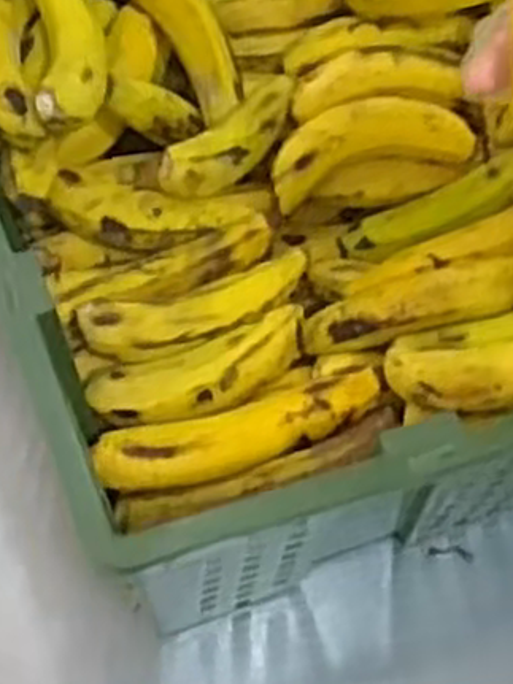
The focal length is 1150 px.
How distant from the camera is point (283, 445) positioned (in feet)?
1.62

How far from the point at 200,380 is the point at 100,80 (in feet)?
0.53

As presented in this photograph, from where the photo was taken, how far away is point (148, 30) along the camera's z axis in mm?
629

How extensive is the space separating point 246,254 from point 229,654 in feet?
0.62

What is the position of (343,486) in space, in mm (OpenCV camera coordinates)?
(30, 51, 402)

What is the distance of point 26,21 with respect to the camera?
602mm

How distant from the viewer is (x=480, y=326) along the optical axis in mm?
505

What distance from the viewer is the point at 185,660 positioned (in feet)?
1.74

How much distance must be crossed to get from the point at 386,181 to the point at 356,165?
22 mm

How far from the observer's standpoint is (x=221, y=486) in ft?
1.59

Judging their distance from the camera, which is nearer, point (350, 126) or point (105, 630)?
point (105, 630)

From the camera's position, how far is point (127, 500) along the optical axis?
0.49m

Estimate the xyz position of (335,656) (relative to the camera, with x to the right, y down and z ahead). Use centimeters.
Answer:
(3.8, 14.9, 53.6)

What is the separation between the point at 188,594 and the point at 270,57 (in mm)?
311

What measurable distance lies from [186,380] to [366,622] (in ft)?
0.48

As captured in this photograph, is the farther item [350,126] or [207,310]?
[350,126]

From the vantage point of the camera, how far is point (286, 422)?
49.5 centimetres

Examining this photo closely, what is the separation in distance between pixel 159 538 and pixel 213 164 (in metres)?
0.24

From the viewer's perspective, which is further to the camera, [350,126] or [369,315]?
[350,126]

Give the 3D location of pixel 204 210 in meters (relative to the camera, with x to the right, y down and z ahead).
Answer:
(-0.026, -0.064, 0.574)

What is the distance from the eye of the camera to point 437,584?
1.816ft
